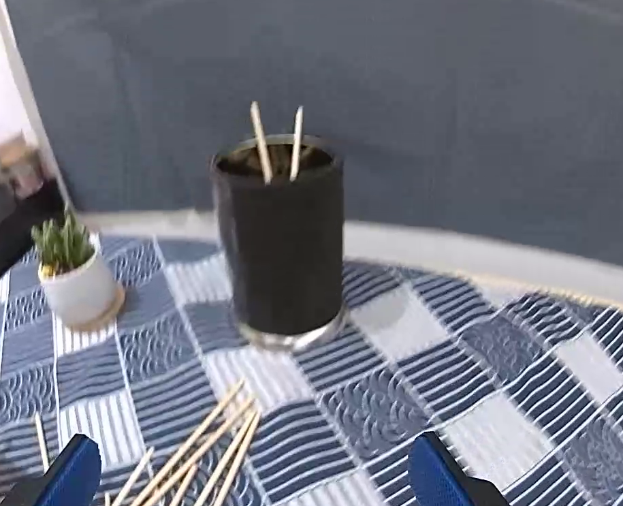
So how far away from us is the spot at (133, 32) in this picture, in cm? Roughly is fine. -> Somewhere near 44 cm.
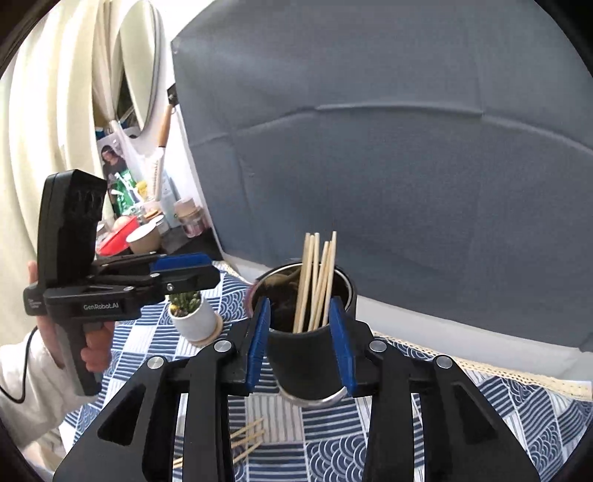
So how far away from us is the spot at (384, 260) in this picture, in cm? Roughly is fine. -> Somewhere near 33 cm.
